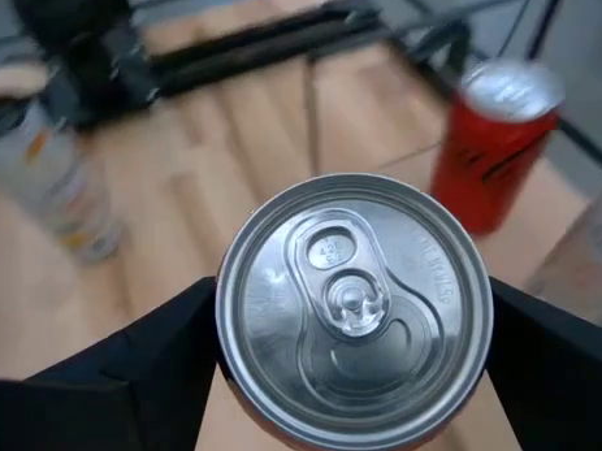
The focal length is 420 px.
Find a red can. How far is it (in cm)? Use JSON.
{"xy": [511, 94], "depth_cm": 25.2}
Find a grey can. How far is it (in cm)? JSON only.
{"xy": [355, 302], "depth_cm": 8.0}
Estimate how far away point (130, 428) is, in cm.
6.1
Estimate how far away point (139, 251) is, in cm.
40.1
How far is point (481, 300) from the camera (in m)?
0.081
